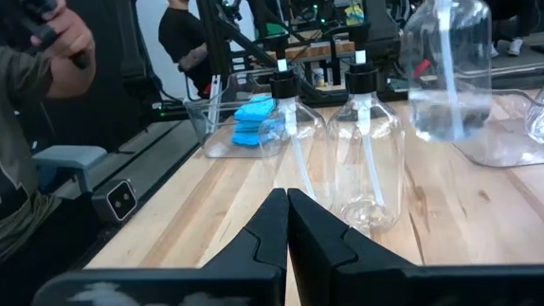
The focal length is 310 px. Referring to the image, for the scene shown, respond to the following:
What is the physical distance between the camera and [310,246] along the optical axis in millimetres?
75

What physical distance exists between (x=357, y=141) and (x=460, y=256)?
0.140m

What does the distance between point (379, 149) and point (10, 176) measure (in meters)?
0.573

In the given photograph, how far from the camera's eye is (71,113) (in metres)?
2.254

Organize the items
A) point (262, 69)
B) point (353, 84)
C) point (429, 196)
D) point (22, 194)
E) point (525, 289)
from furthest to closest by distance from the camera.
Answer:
point (262, 69)
point (22, 194)
point (429, 196)
point (353, 84)
point (525, 289)

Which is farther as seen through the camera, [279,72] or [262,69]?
[262,69]

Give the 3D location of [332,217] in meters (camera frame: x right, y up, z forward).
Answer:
(0.016, -0.017, 0.083)

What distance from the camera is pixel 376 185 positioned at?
0.956ft

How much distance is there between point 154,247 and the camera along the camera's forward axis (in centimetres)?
35.5

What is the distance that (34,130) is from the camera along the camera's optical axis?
1990 mm

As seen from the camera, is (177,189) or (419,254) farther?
(177,189)

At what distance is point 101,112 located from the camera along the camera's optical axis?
8.238 ft

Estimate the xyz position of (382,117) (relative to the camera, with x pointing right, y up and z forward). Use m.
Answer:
(0.095, 0.030, 0.267)

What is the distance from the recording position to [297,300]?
26.3 cm

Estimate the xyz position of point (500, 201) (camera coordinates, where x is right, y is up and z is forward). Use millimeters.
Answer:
(247, -52, 335)

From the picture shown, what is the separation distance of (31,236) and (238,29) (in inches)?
22.72

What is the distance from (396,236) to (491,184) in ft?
0.488

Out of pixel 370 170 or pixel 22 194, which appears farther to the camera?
pixel 22 194

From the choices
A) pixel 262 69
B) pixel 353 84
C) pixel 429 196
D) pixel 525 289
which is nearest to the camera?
pixel 525 289

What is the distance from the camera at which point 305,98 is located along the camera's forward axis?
0.730 meters

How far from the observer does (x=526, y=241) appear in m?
0.283

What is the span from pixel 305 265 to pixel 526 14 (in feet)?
15.273

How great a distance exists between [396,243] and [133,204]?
352 millimetres
